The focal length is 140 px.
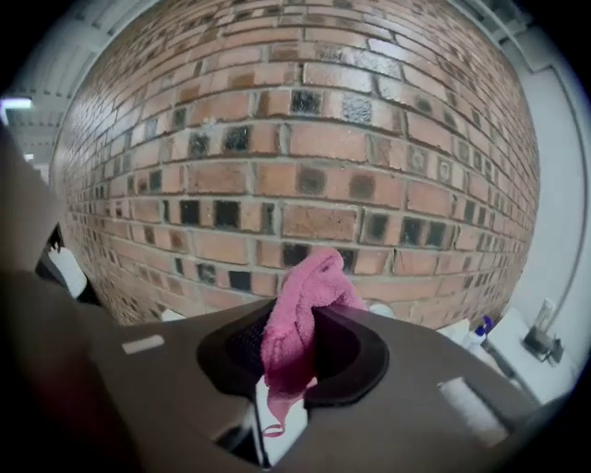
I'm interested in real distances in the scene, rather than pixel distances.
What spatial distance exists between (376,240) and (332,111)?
0.21 meters

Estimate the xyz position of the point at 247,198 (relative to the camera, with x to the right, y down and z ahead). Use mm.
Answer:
(-72, -52, 200)

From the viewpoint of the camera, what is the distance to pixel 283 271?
8.99 inches

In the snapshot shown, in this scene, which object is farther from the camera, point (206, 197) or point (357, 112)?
point (206, 197)

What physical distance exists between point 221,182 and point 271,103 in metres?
0.14

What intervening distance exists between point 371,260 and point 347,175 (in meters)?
0.14

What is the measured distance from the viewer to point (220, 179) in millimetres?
194

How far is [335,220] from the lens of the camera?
7.95 inches

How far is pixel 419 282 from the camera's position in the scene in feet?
0.74

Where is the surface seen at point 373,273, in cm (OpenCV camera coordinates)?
(13.7, 7.3, 22.3)

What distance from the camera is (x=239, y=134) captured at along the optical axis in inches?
6.89

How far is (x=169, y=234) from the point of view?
8.81 inches

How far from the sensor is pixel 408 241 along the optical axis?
0.670 feet

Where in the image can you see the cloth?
(294,334)

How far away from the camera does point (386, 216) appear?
19.6cm

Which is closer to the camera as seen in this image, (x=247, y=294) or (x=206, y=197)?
(x=206, y=197)

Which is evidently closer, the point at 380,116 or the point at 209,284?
the point at 380,116

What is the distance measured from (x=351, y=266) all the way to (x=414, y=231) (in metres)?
0.13
